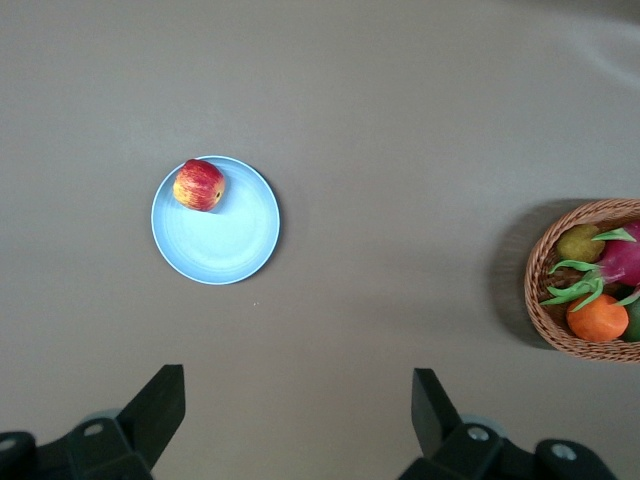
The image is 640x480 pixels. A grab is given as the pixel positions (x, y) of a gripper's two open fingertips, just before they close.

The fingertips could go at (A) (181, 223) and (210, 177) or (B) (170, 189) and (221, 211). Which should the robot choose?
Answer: B

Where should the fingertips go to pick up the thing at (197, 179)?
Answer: [[174, 174], [227, 197]]

